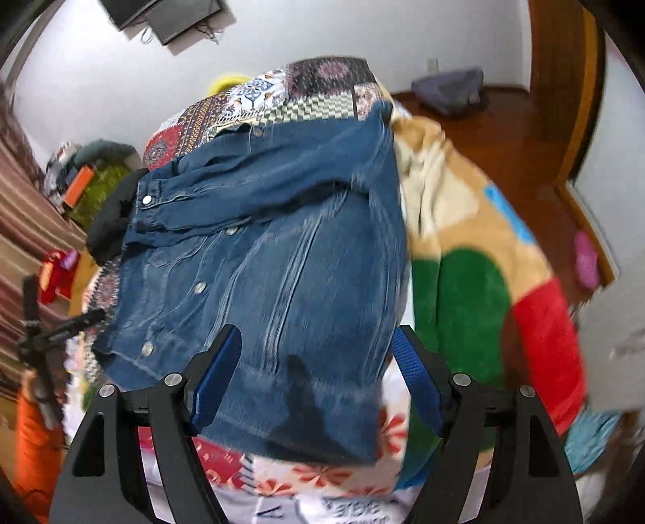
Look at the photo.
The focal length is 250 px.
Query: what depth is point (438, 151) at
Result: 27.0 centimetres
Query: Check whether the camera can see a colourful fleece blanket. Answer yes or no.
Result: yes
